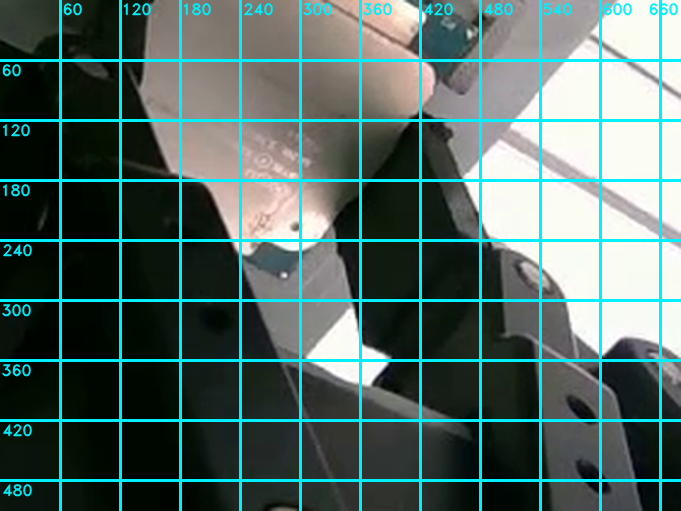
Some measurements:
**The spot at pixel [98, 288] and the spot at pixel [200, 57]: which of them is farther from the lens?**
the spot at pixel [200, 57]

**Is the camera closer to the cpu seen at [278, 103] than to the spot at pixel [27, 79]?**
no

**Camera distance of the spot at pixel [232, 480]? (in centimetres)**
6.6 centimetres

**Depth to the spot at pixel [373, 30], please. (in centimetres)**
13.5 centimetres

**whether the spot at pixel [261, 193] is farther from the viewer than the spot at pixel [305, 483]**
yes

